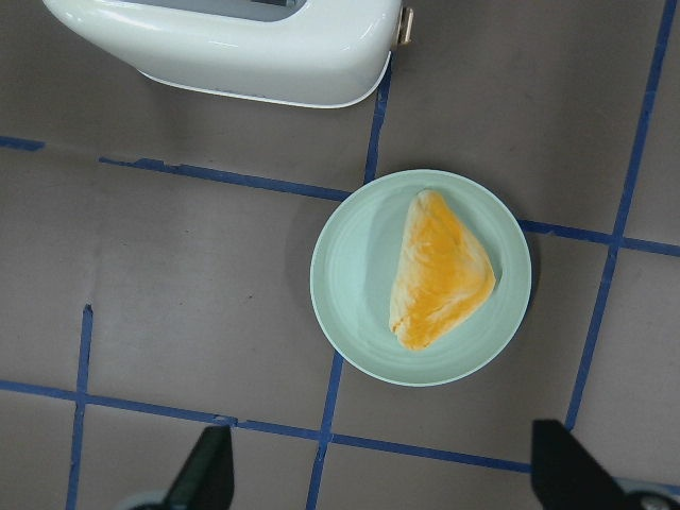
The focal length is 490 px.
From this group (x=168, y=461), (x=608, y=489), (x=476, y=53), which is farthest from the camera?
(x=168, y=461)

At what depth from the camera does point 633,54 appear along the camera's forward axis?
43.8 cm

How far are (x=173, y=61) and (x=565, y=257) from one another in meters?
0.375

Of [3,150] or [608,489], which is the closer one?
[608,489]

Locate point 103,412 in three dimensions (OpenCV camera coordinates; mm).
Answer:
(-243, 162, 491)

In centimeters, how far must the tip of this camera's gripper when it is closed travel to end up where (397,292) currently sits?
28.0

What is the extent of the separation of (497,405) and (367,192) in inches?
9.77

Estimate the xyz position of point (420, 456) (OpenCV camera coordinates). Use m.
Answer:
(0.074, 0.207, 0.495)

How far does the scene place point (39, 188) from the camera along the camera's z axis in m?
0.459

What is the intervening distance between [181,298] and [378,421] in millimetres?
229

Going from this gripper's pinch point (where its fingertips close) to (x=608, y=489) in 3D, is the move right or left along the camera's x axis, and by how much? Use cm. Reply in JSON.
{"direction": "right", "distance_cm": 4.9}

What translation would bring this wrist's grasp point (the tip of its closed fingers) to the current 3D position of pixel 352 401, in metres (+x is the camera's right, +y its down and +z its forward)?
(-0.005, 0.088, 0.328)

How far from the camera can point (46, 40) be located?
1.443ft

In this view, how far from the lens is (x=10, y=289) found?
0.473 m

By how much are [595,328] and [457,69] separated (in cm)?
27.9

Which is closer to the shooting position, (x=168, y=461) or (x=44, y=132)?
(x=44, y=132)

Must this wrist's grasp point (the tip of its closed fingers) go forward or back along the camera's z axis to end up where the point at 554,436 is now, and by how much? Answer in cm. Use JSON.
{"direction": "back", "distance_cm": 2.6}

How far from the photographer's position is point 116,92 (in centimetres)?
44.6

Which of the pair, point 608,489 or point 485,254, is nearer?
point 608,489

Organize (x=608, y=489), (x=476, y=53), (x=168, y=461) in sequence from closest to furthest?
(x=608, y=489) → (x=476, y=53) → (x=168, y=461)

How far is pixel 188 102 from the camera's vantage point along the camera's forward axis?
447 mm

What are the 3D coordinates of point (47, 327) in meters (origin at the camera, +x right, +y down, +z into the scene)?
(-0.292, 0.074, 0.479)

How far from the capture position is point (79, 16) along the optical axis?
285 millimetres

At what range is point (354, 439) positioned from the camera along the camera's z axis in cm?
49.3

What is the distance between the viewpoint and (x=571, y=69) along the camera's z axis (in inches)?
17.33

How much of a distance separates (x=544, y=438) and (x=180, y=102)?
16.43 inches

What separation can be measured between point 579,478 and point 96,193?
1.516 feet
